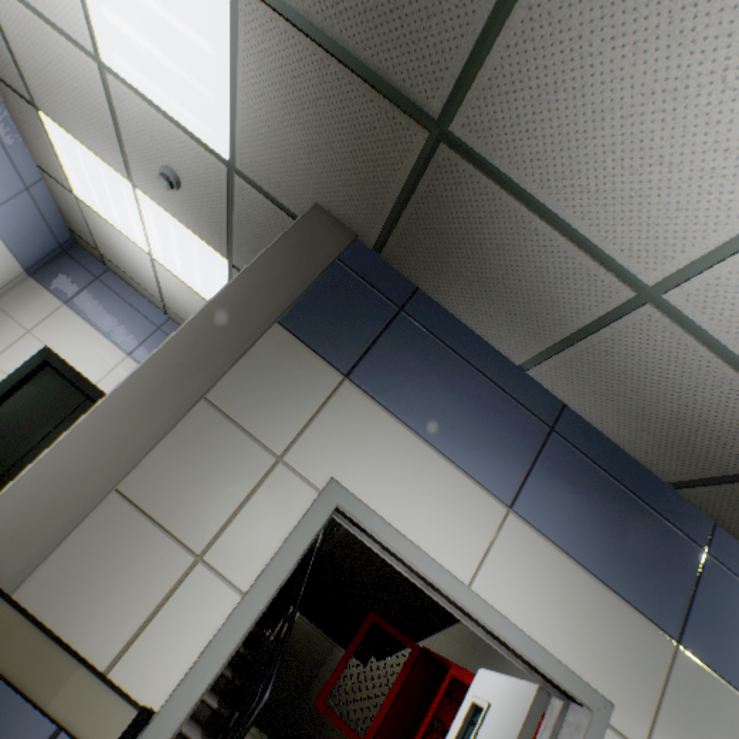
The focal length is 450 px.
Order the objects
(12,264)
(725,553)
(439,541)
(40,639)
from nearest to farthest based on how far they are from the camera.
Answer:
(40,639) < (439,541) < (725,553) < (12,264)

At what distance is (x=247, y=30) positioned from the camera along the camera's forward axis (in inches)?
75.2

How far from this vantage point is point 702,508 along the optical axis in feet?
8.15

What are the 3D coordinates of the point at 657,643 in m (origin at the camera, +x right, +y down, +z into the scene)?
(1.33, 1.28, 2.17)

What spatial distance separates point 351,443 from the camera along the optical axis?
2071 millimetres

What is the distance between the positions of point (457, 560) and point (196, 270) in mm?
3289

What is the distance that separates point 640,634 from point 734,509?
792 mm

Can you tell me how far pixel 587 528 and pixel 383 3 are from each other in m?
2.36

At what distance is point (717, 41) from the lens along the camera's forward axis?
1.19m

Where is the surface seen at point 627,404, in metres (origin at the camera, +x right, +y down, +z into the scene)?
(1.22, 0.17, 2.25)

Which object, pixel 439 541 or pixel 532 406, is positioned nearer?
pixel 439 541

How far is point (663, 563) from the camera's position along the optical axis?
2.33 metres

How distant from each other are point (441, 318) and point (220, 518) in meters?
1.48

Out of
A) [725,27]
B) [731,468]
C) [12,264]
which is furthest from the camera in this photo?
[12,264]

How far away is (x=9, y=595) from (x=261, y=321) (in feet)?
4.61

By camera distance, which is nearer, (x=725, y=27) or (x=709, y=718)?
(x=725, y=27)

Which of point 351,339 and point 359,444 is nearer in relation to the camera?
point 359,444

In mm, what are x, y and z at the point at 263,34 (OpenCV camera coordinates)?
(-445, -1379, 1883)

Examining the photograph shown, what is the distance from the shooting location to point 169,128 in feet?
8.89

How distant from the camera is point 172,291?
4.80 metres

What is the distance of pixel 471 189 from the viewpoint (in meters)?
1.87

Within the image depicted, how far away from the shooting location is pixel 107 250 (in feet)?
16.6

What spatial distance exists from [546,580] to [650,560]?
1.99 ft
